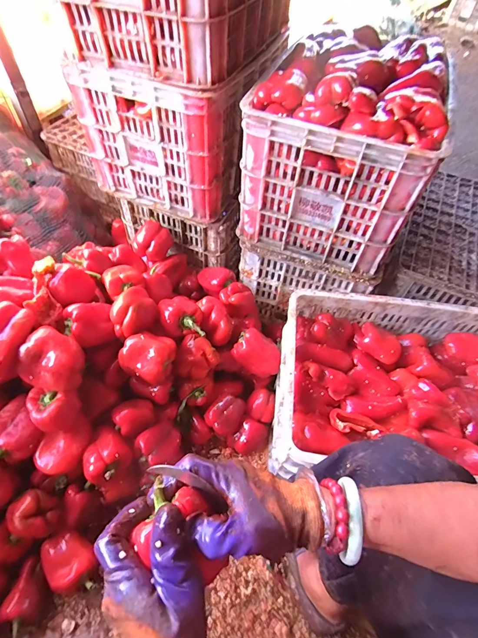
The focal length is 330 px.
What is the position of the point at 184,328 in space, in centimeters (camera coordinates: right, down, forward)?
(-12.1, 2.1, 73.4)

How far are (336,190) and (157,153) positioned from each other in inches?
15.63

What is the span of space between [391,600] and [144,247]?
817mm

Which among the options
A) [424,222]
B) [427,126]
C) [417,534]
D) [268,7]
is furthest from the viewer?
[424,222]

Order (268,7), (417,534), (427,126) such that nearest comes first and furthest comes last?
(417,534), (427,126), (268,7)

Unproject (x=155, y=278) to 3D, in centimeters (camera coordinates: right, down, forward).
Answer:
(-19.7, -9.5, 78.9)

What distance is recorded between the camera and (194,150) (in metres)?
0.688

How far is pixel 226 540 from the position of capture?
0.266m

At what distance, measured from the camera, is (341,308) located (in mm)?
746

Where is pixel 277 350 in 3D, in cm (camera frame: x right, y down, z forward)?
(8.8, 7.4, 77.1)

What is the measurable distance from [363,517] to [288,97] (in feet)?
2.033

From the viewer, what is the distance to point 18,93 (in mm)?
967

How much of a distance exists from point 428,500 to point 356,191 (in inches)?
19.70

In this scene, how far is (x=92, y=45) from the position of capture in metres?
0.606

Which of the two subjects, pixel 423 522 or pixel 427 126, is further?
pixel 427 126

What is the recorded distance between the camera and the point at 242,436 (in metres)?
0.760

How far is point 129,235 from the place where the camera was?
0.998 meters

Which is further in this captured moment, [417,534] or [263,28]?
[263,28]

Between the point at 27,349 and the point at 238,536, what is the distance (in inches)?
18.94

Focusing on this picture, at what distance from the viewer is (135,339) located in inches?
25.79

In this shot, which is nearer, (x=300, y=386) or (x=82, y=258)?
(x=300, y=386)

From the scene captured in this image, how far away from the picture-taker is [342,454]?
0.463 metres

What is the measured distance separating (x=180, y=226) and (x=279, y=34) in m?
0.508
